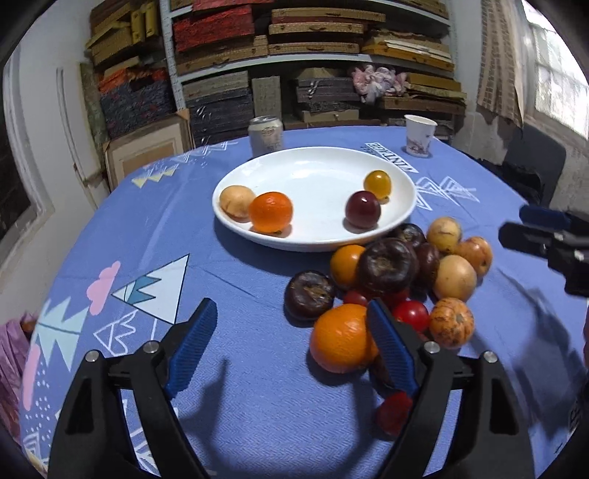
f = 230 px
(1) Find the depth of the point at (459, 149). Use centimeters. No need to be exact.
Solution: 132 cm
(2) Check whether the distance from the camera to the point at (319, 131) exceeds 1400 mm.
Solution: no
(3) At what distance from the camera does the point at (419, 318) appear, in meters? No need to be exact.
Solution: 0.13 m
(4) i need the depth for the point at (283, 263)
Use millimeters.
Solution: 219 mm
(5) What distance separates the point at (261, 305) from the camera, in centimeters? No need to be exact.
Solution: 19 cm
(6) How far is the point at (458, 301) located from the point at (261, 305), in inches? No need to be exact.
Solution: 6 in
